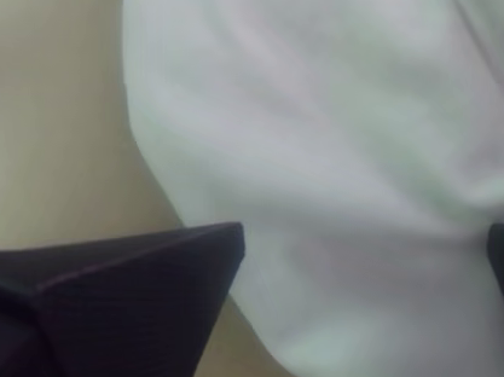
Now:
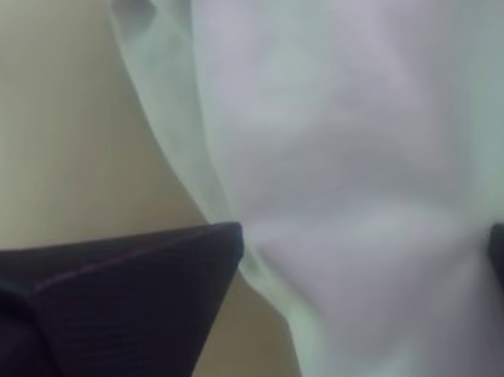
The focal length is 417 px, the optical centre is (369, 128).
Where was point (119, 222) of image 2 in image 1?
hidden
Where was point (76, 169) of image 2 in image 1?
[84, 209]
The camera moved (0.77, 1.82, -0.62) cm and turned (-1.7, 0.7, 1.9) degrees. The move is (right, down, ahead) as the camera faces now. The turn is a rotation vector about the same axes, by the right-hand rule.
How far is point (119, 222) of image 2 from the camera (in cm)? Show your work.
In image 1: hidden, so can't triangulate
Estimated depth ≈ 16.4 cm
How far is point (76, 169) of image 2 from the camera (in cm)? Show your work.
In image 1: (84, 209)
Lens distortion: too large to triangulate
Estimated depth ≈ 17.0 cm
